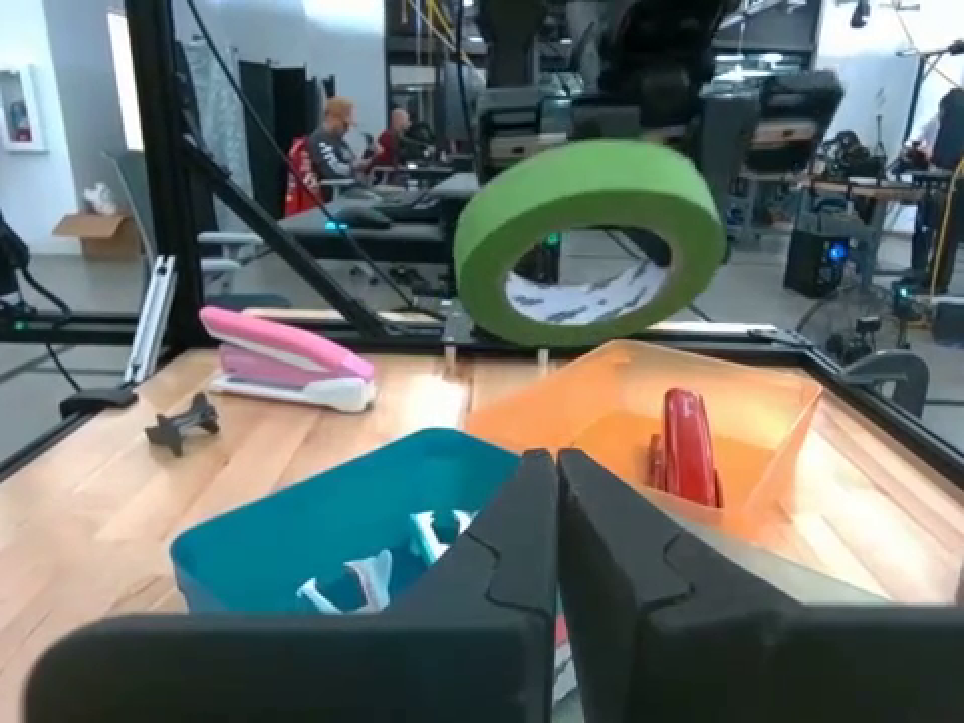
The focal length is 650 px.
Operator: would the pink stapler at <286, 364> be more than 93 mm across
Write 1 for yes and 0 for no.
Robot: 0
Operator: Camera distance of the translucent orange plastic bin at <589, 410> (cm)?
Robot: about 58.8 cm
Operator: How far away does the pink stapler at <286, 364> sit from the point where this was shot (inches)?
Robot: about 23.9 in
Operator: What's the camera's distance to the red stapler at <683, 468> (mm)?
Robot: about 431 mm
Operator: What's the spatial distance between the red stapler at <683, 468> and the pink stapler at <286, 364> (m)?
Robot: about 0.372 m
